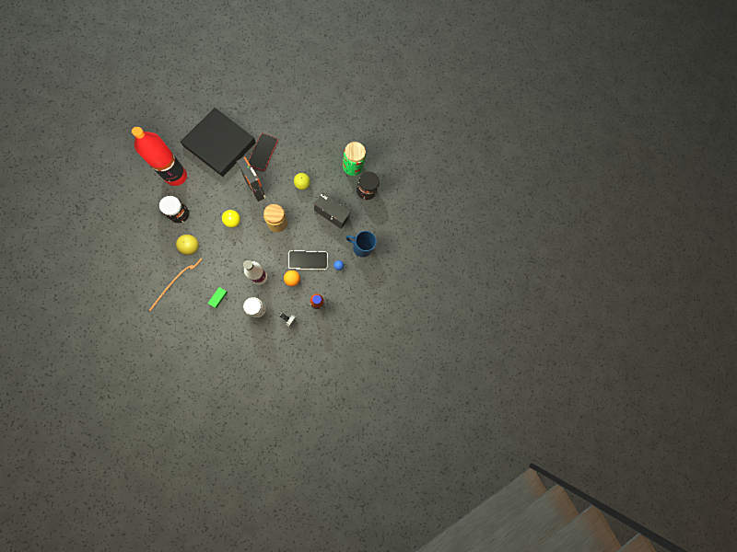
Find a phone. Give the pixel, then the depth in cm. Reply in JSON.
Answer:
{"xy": [308, 259], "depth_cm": 145.3}

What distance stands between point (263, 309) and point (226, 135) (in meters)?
0.710

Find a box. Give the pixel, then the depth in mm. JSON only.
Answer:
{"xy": [251, 178], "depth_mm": 1309}

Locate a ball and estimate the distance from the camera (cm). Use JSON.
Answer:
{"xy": [230, 218], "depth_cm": 138.6}

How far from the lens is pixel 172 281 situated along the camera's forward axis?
1.377 m

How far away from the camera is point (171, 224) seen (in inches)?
55.85

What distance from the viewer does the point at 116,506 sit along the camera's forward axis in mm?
1235

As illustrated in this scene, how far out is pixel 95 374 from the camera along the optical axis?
129.5 centimetres

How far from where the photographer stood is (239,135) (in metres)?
1.474

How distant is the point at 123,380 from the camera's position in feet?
4.277

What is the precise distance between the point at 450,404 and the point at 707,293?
4.242ft

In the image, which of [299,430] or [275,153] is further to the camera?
[275,153]

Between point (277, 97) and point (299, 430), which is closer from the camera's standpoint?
point (299, 430)

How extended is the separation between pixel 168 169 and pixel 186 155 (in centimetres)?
17.6

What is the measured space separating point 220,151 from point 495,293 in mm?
1237

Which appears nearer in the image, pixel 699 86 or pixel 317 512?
pixel 317 512

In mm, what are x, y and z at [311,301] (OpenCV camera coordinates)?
(-204, 91, 1335)

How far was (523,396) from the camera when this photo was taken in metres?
1.475

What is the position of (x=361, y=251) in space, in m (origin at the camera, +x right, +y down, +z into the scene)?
(-0.026, -0.092, 1.408)

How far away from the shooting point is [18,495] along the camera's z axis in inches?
47.48
